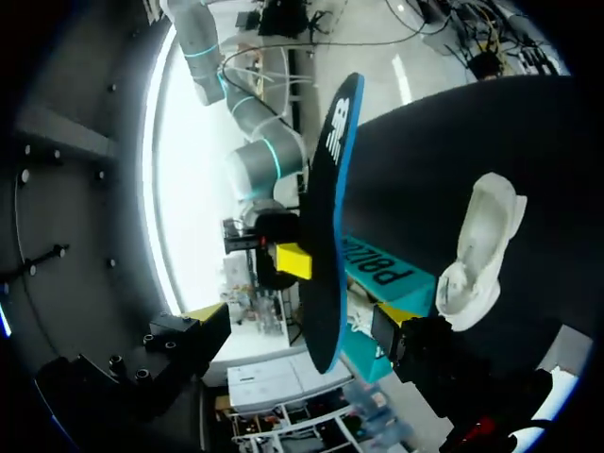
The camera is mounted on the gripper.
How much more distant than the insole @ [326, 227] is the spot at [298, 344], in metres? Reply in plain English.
It's 2.97 m farther away.
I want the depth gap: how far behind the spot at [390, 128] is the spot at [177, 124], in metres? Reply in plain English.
About 1.92 m further away.
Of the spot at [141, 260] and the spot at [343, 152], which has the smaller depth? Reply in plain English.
The nearer one is the spot at [343, 152].
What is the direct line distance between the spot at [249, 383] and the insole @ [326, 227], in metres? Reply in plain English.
It's about 3.33 m.
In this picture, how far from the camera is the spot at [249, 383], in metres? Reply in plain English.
It's roughly 2.35 m from the lens.
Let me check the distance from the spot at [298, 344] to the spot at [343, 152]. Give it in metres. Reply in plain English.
Best guess: 3.61 m.
